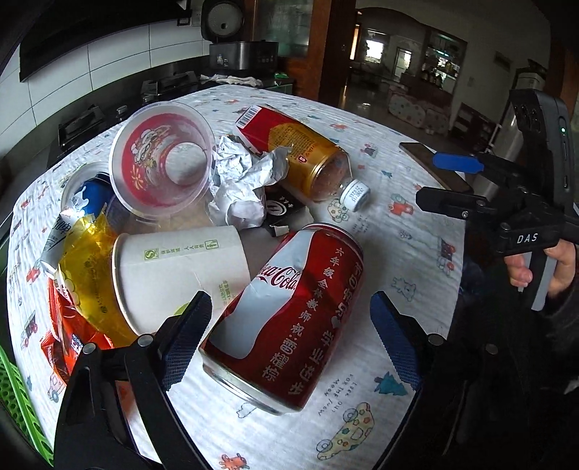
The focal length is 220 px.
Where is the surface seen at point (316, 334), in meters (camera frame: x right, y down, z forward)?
(0.011, 0.047, 0.096)

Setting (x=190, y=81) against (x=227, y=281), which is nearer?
(x=227, y=281)

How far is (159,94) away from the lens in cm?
62.8

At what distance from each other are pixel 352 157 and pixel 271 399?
0.332 metres

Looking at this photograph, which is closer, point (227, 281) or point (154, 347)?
point (154, 347)

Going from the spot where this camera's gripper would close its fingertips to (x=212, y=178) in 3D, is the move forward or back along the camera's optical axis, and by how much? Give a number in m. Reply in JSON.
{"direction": "forward", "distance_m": 0.024}

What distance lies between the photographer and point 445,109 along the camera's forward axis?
9.529ft

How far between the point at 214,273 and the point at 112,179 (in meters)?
0.119

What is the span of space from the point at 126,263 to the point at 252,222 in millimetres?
111

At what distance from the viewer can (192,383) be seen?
117mm

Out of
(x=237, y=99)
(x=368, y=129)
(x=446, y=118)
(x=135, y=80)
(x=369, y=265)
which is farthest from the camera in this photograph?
(x=446, y=118)

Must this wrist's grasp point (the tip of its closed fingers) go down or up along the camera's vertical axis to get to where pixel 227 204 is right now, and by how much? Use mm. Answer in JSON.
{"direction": "up", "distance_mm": 57}

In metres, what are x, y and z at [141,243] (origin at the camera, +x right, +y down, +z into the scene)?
(-0.092, 0.006, 0.115)

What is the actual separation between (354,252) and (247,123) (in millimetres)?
205

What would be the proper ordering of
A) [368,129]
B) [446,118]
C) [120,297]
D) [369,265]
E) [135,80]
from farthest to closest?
[446,118], [135,80], [368,129], [369,265], [120,297]

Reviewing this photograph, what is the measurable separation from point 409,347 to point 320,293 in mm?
54

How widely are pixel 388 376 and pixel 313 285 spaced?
102 mm

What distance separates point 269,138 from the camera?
0.227 metres

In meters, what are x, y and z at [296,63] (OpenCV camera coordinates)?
(0.026, -0.858, 0.889)

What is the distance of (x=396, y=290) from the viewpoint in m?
0.180

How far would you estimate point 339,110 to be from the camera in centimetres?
49.3

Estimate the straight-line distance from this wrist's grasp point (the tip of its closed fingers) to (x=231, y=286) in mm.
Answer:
37

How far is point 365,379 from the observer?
12.9cm

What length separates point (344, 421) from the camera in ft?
0.354

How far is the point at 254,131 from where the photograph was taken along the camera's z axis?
0.776 feet

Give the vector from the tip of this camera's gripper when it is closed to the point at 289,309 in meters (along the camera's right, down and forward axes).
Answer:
(-0.001, 0.001, -0.029)

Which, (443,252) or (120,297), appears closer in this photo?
(120,297)
